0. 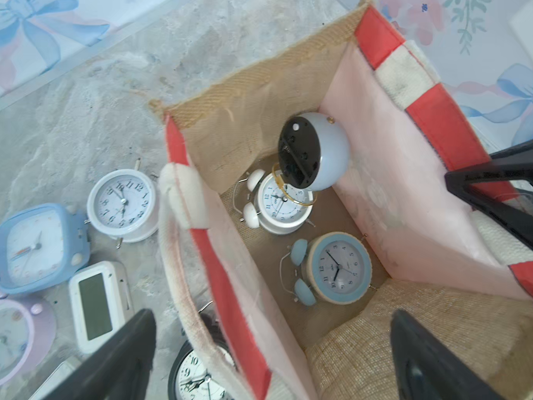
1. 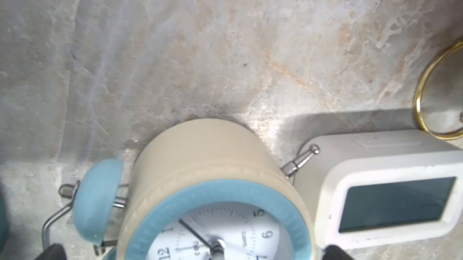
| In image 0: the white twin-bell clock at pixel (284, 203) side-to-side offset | right: 0.8cm |
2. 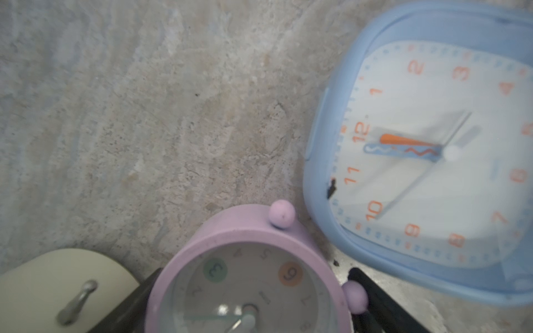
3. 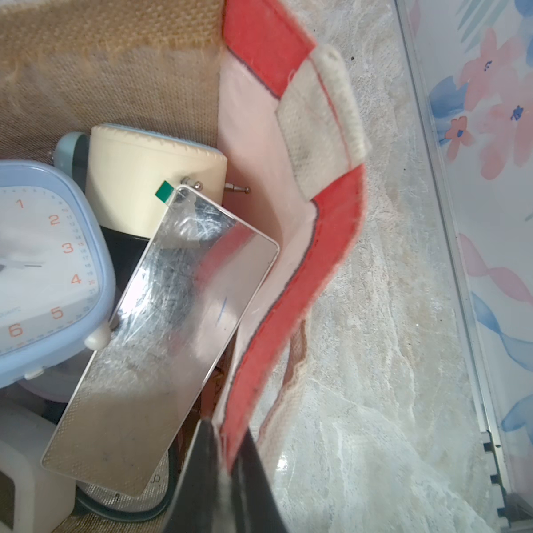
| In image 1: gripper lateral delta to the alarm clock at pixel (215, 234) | right: 0.7cm |
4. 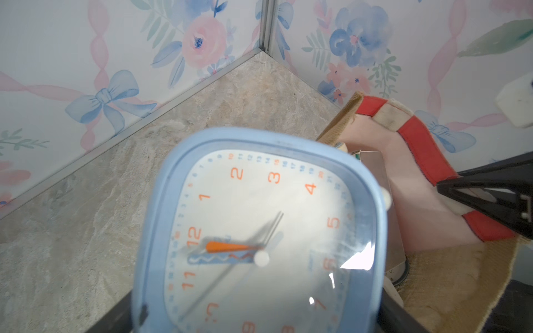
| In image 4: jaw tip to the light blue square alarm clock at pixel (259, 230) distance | 3.3cm |
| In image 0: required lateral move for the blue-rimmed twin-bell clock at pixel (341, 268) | right |
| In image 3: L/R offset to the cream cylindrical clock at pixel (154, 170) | left: 4.6cm |
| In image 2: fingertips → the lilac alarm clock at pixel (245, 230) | 3.9cm |
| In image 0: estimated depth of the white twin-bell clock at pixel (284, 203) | 35.3cm |
